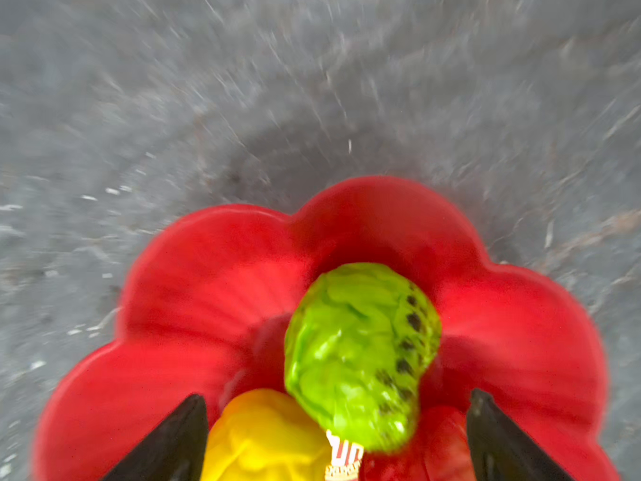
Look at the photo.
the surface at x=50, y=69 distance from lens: 0.185 m
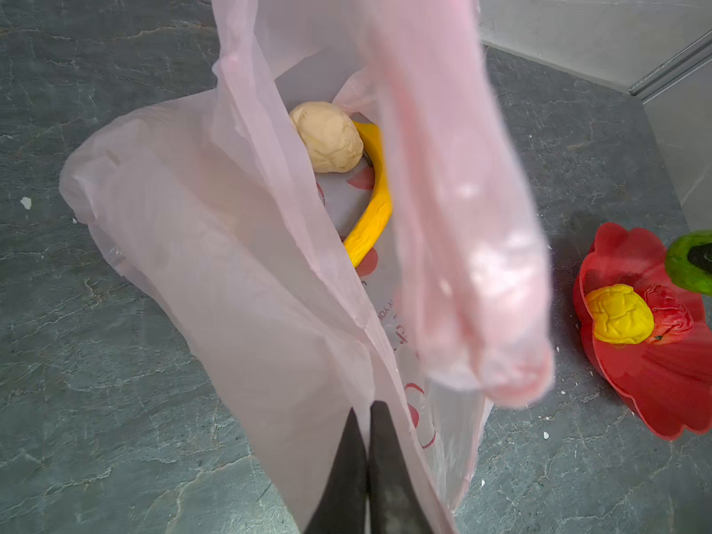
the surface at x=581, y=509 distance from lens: 0.331 m
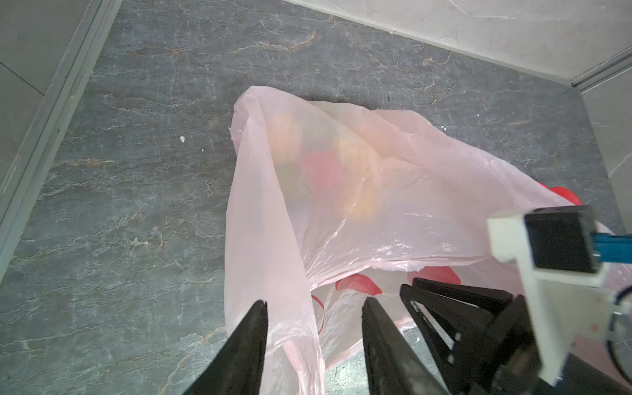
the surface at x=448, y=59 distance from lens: 0.530 m
